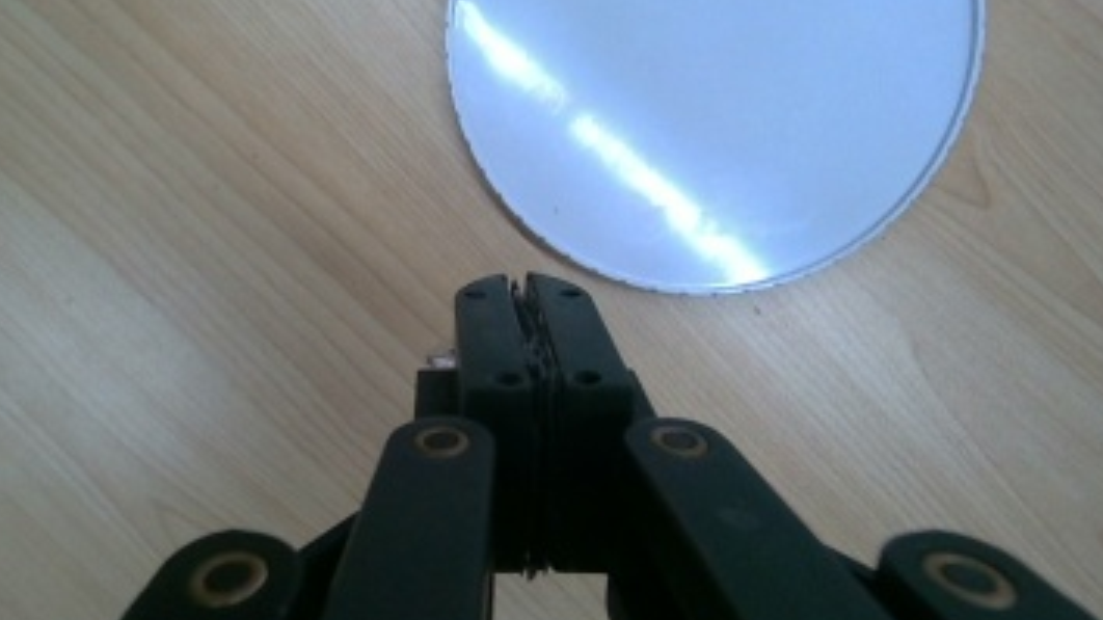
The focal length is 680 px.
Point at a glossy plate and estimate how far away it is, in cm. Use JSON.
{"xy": [715, 70], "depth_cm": 22.0}
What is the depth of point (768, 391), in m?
0.236
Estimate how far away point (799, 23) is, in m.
0.218
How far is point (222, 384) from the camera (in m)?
0.251
